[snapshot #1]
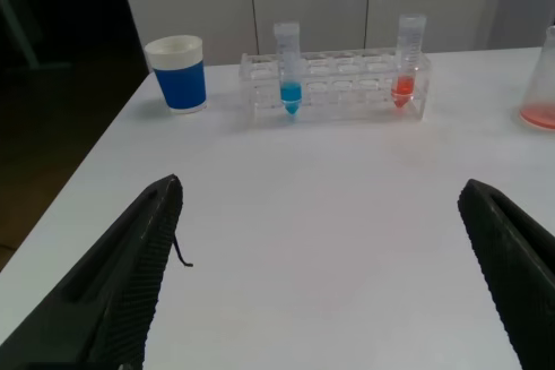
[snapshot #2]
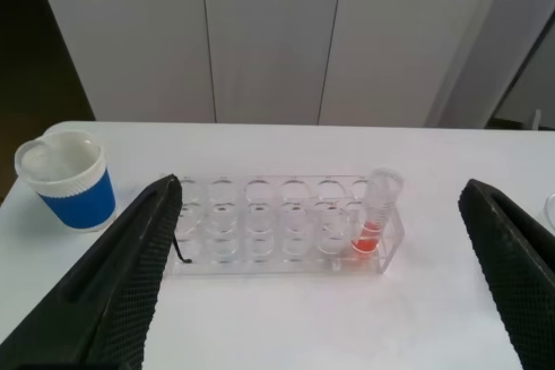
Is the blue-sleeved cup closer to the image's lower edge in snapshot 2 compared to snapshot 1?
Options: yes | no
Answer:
yes
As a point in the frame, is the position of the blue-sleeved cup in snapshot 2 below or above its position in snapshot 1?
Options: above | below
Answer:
below
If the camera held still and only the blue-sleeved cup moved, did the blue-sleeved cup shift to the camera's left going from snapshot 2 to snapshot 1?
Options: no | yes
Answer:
no
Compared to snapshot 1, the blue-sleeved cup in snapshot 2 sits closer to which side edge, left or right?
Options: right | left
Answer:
left
